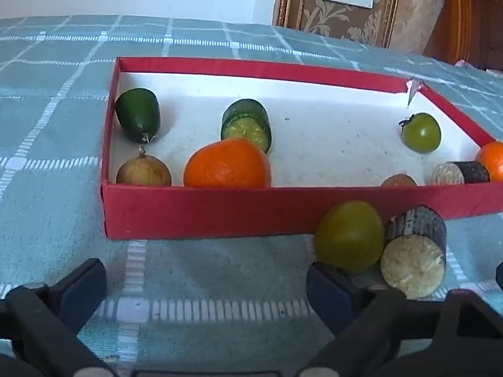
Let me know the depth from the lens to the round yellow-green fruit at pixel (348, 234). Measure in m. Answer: 0.167 meters
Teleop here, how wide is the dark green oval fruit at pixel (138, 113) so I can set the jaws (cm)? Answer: 2.9 centimeters
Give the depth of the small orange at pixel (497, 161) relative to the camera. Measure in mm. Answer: 232 millimeters
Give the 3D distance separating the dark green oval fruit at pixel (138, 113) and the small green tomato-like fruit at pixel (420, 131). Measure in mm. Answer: 228 millimeters
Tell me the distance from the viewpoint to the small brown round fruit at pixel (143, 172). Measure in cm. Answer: 18.9 centimeters
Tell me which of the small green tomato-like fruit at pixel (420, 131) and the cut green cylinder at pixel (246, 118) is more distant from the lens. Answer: the small green tomato-like fruit
